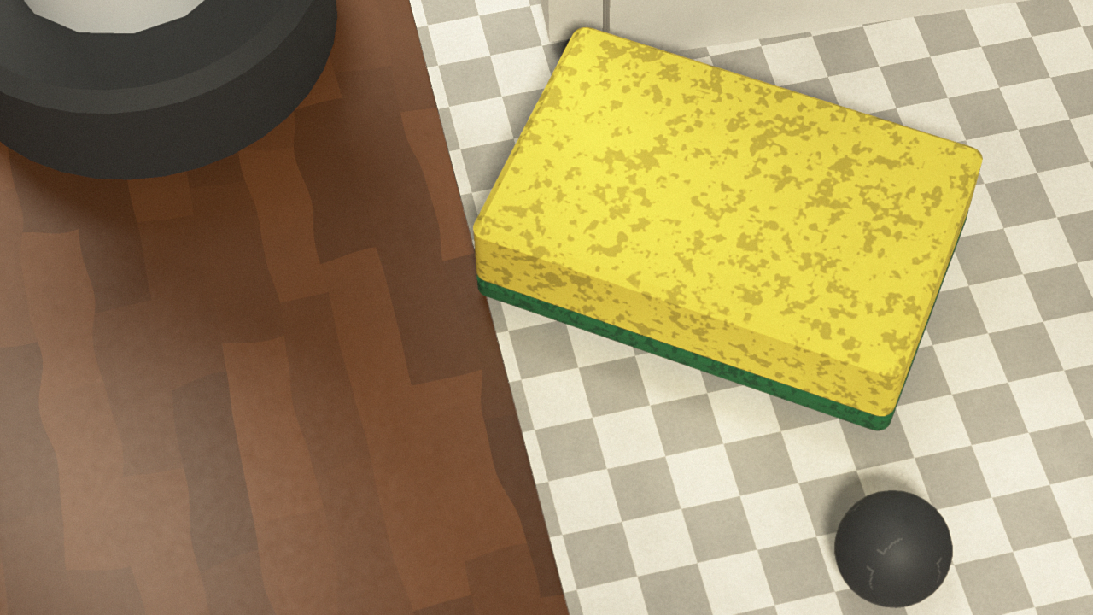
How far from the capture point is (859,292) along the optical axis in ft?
1.545

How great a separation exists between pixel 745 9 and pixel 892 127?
60 mm

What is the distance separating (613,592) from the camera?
463 mm

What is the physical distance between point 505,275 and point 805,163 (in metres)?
0.075

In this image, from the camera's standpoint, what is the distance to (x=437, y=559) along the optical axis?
0.470 metres

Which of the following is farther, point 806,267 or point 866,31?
point 866,31

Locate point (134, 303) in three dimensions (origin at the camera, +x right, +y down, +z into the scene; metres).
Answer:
(-0.100, -0.001, 0.508)

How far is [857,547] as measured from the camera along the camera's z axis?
445mm

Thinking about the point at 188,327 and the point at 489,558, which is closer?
the point at 489,558

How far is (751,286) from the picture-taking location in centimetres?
47.2

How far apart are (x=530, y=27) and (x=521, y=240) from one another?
0.090 meters

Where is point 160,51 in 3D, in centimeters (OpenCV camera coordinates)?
(-9.3, -6.2, 50.4)

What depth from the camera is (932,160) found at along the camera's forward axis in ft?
1.608

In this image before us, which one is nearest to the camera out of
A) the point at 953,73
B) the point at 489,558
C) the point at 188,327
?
the point at 489,558

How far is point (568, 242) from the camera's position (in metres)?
0.479

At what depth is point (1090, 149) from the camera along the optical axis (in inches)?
20.69

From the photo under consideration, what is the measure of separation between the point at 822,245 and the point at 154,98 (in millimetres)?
162
